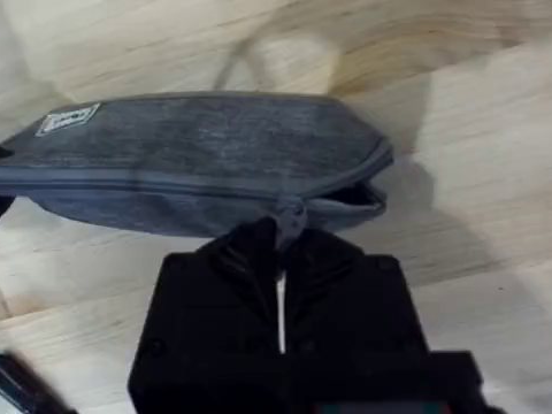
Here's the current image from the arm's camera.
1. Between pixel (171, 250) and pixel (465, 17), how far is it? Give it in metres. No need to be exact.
Around 0.24 m, point to point.
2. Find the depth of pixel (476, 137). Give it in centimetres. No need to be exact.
Pixel (476, 137) sits about 26 cm away.
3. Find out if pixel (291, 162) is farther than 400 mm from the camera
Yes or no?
No.
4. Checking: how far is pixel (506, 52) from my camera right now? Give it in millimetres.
Roughly 246 mm from the viewpoint.
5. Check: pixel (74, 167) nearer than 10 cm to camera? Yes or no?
No.
